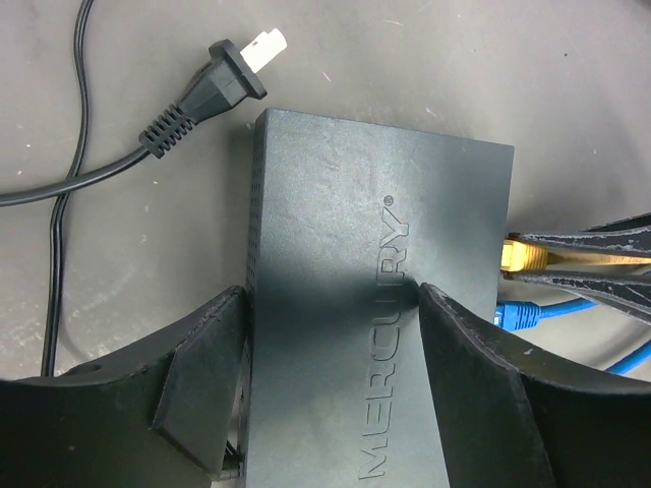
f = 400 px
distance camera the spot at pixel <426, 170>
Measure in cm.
14 cm

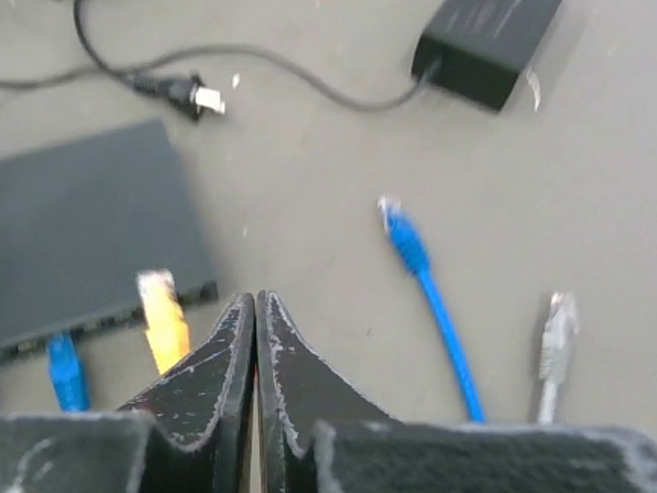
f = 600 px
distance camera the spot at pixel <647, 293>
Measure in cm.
31 cm

